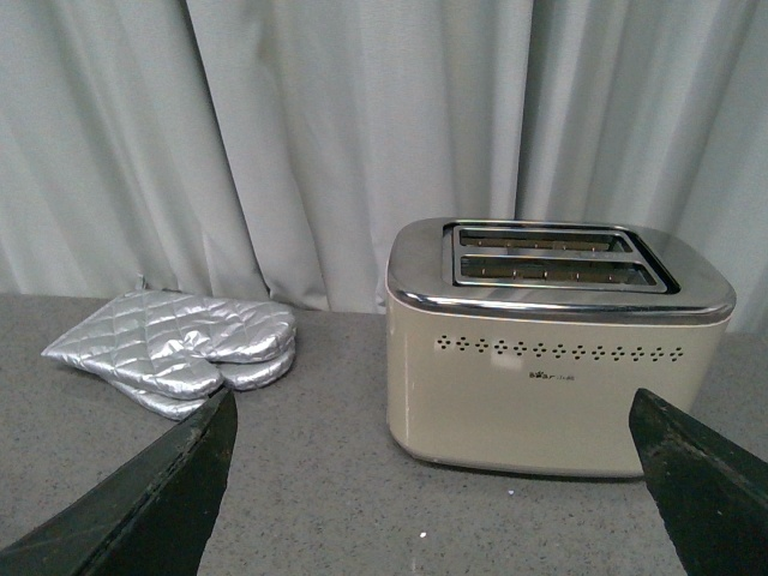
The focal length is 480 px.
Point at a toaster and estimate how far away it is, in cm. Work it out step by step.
Pixel: (553, 347)
Opposite edges: (387, 342), (712, 356)
Apparent span = √((712 − 387)² + (356 − 342)²) = 325 px
Actual span ≈ 23.1 cm
Distance = focal length × actual span ÷ apparent span = 480 × 23.1 ÷ 325 = 34.1 cm
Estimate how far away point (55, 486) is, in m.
0.407
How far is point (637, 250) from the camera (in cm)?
38.5
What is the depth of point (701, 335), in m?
0.318
